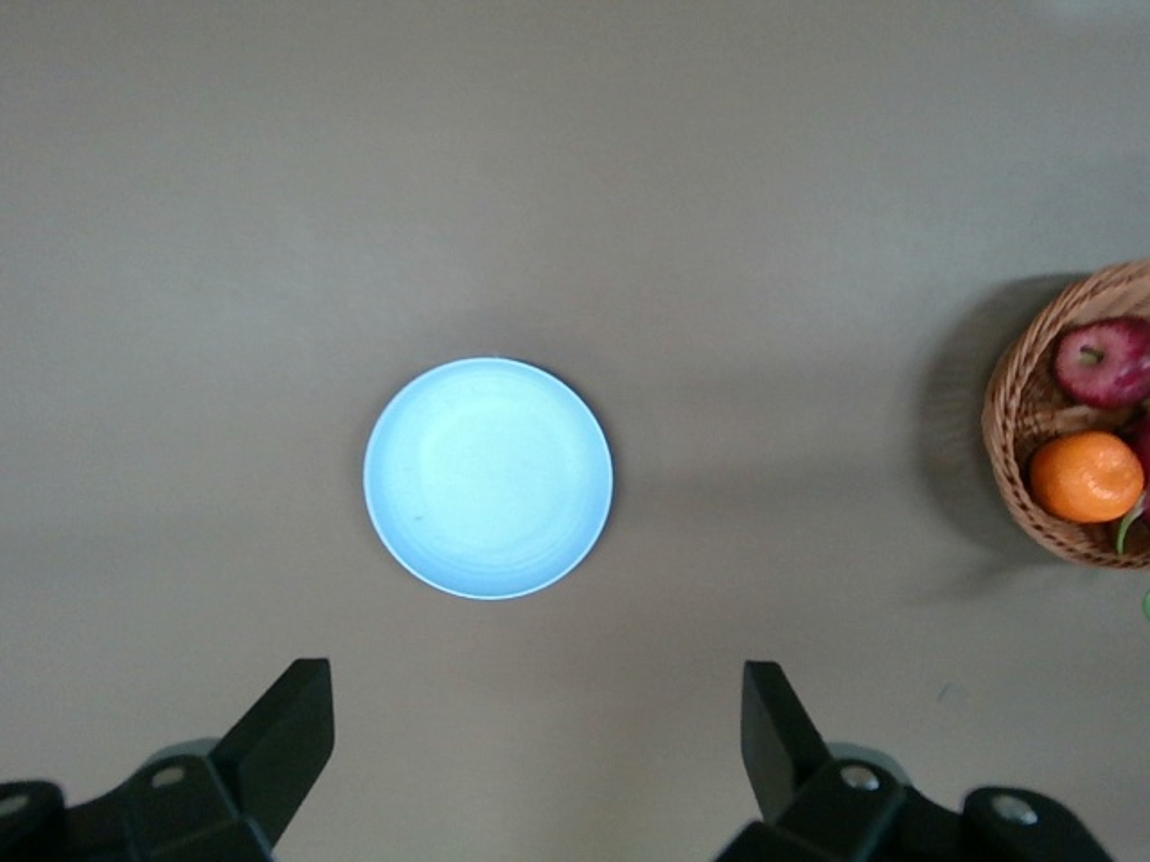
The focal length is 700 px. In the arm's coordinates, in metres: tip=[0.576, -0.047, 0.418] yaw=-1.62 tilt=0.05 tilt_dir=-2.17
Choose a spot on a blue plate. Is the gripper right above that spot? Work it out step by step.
Blue plate: at (489, 476)
Where the gripper would land: (547, 458)
Error right in the image ≈ -0.048 m
Error up in the image ≈ -0.014 m
Image right, in the arm's axes = (cos(yaw), sin(yaw)) = (cos(-1.62), sin(-1.62)) = (-0.049, -0.999)
Image up, in the arm's axes = (-sin(yaw), cos(yaw)) = (0.999, -0.049)
Move = error right × image right + error up × image up = -0.048 × (-0.049, -0.999) + (-0.014) × (0.999, -0.049) = (-0.012, 0.049) m
Target = tip + move = (0.576, -0.047) + (-0.012, 0.049) = (0.564, 0.002) m
Length of the move = √((-0.012)² + 0.049²) = 0.050 m
Lined up (within 0.02 m)? 0.050 ≥ 0.02, so no
